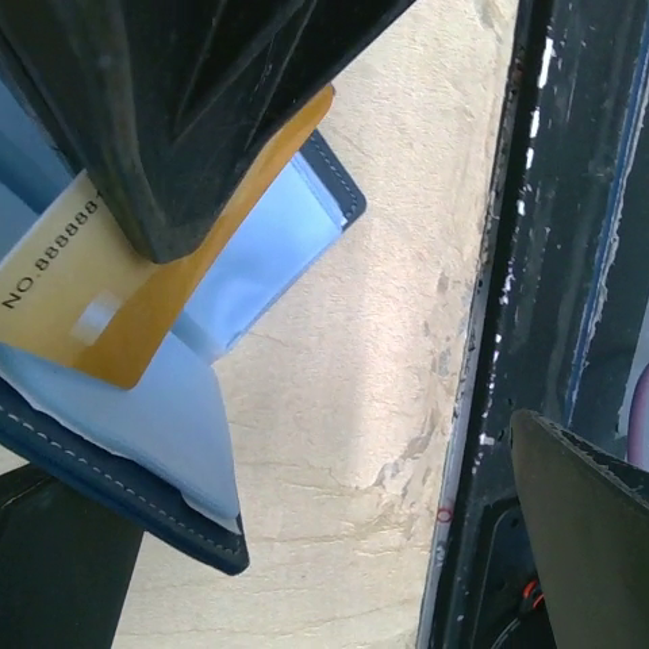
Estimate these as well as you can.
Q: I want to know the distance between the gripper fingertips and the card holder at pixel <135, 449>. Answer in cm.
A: I estimate 5.3 centimetres.
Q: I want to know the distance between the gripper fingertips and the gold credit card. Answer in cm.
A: I estimate 7.2 centimetres.
